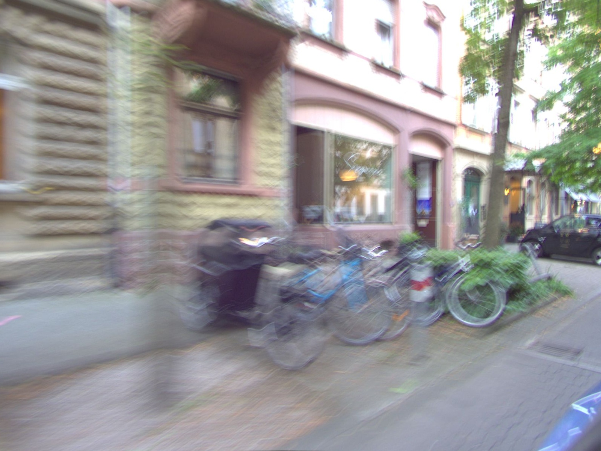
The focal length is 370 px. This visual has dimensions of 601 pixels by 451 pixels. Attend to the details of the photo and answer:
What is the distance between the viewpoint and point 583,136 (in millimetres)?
13786

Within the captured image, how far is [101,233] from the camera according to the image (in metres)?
5.80

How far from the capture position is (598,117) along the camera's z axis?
48.9 ft

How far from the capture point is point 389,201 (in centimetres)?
1181

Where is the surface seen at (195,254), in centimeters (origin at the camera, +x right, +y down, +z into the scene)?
(-135, 36, 474)

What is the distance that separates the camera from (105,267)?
5.75 m

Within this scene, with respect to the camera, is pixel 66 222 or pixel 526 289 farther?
pixel 526 289

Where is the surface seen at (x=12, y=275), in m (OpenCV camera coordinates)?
(-3.95, 0.66, 4.96)

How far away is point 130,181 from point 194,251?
7.14ft

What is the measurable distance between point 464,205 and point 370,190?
241 inches

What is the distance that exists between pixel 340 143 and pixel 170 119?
37.0 feet

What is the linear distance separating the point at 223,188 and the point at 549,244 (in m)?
11.1

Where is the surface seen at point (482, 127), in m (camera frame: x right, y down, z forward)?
(7.12, -3.68, 14.89)

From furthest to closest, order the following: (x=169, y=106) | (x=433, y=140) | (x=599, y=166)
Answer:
(x=599, y=166) > (x=433, y=140) > (x=169, y=106)

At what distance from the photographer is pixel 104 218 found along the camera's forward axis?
5.83m

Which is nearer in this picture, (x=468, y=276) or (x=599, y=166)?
(x=468, y=276)

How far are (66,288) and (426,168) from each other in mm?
12552

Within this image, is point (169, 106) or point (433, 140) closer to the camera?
point (169, 106)

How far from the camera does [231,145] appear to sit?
796cm

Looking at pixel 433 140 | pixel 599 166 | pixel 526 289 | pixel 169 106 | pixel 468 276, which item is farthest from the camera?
pixel 599 166

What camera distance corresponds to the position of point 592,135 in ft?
44.6

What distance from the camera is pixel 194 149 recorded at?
1305cm

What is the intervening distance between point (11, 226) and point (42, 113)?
1587 millimetres
